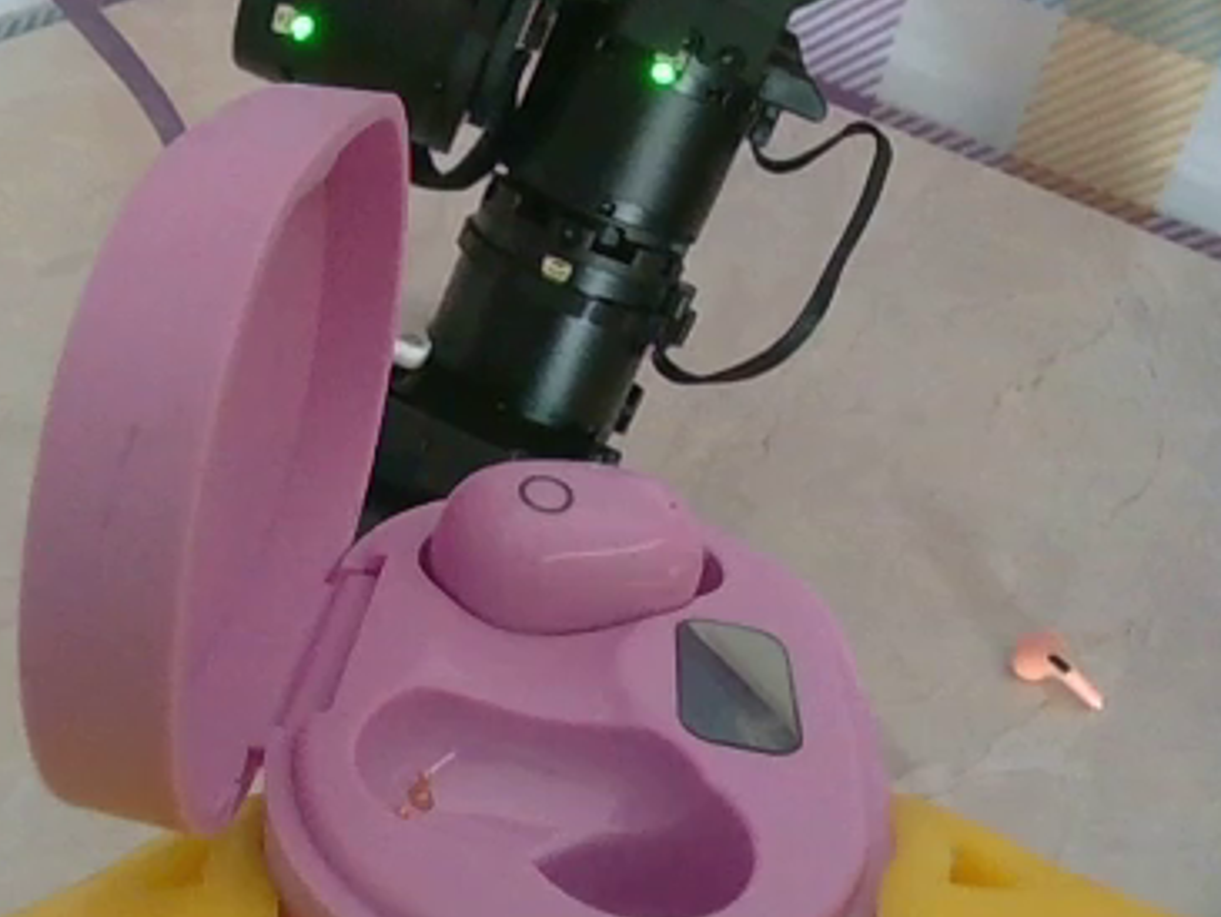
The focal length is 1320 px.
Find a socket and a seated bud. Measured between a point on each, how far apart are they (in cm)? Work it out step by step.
Socket: pixel (640, 861), depth ≈ 8.1 cm
Seated bud: pixel (563, 543), depth ≈ 9.5 cm
Difference across the image ≈ 1.9 cm
Depth difference = 9.5 - 8.1 = 1.4 cm
Distance = √(difference across the image² + depth difference²) = √(1.9² + 1.4²) = 2.4 cm
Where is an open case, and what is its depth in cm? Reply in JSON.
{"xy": [627, 761], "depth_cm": 8.4}
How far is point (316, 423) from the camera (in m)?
0.106
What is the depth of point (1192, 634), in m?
0.463
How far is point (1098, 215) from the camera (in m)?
0.708
